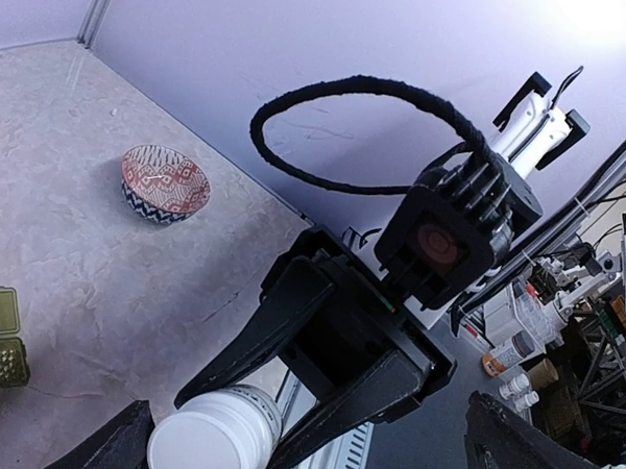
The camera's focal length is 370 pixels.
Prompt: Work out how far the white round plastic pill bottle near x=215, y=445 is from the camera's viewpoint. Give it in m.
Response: about 0.081m

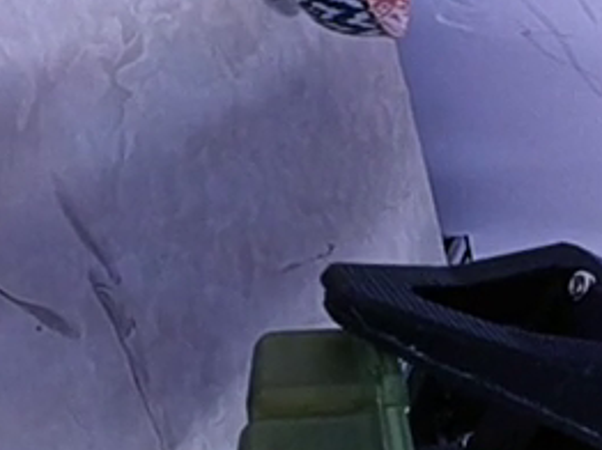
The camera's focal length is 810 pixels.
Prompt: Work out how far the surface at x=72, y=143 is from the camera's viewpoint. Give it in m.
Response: about 0.235m

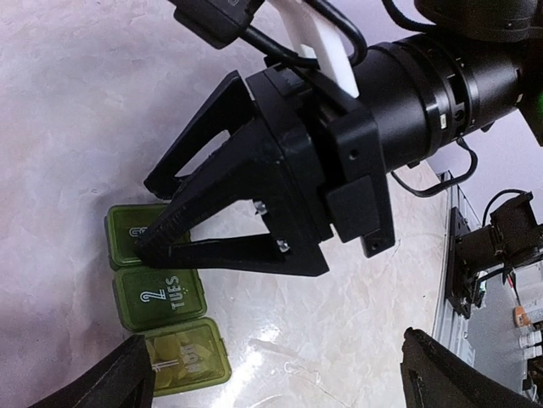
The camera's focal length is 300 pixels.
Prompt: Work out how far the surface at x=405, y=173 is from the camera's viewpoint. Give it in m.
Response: about 0.392m

